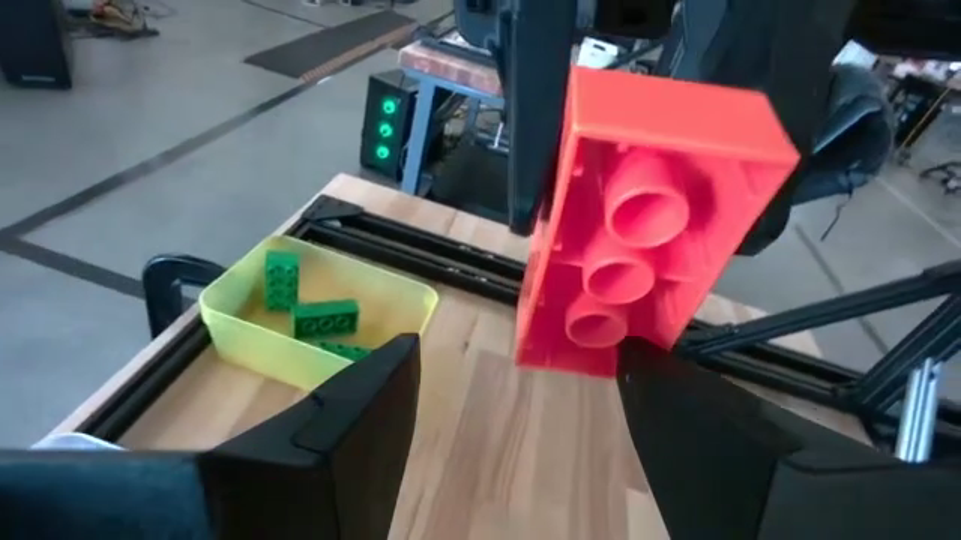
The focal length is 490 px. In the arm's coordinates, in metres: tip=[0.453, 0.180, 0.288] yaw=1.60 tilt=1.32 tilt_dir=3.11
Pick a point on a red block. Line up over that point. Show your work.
Red block: at (679, 156)
Spot straight below the gripper: (528, 359)
Error right in the picture: about 0.011 m
Error up in the picture: about -0.002 m
Picture right, in the arm's axes = (cos(yaw), sin(yaw)) = (cos(1.60), sin(1.60)) = (-0.029, 1.000)
Picture up, in the arm's axes = (-sin(yaw), cos(yaw)) = (-1.000, -0.029)
Move = error right * picture right + error up * picture up = 0.011 * (-0.029, 1.000) + (-0.002) * (-1.000, -0.029) = (0.002, 0.011) m
New position = tip + move = (0.453, 0.180) + (0.002, 0.011) = (0.455, 0.191) m
Distance to move = sqrt(0.002^2 + 0.011^2) = 0.011 m
Lined up already (within 0.02 m)? 0.011 < 0.02, so yes
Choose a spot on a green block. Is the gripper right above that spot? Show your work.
Green block: at (325, 320)
Spot straight below the gripper: (528, 359)
Error right in the picture: about -0.112 m
Error up in the picture: about 0.286 m
Picture right, in the arm's axes = (cos(yaw), sin(yaw)) = (cos(1.60), sin(1.60)) = (-0.029, 1.000)
Picture up, in the arm's axes = (-sin(yaw), cos(yaw)) = (-1.000, -0.029)
Move = error right * picture right + error up * picture up = -0.112 * (-0.029, 1.000) + 0.286 * (-1.000, -0.029) = (-0.283, -0.120) m
New position = tip + move = (0.453, 0.180) + (-0.283, -0.120) = (0.170, 0.060) m
Distance to move = sqrt((-0.283)^2 + (-0.120)^2) = 0.307 m
Lined up (within 0.02 m)? 0.307 >= 0.02, so no
